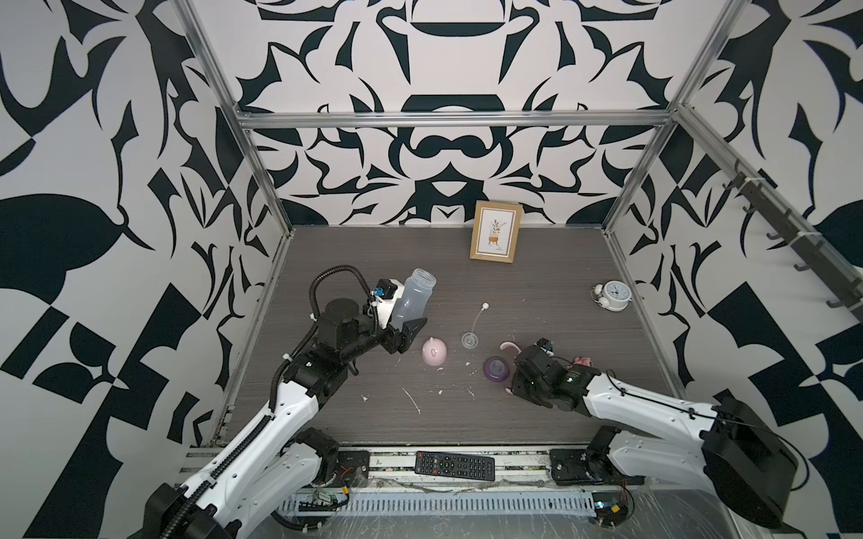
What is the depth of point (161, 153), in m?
0.699
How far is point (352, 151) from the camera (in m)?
1.036
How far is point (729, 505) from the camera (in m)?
0.448
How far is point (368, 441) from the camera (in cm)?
79.7
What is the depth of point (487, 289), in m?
1.076
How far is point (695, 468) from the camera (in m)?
0.492
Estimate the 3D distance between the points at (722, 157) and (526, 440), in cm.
77.8
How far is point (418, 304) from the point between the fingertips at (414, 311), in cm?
5.4
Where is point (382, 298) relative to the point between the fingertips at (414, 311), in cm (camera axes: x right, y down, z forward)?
-5.2, -4.2, -11.9
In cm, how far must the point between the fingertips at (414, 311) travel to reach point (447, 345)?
22.6
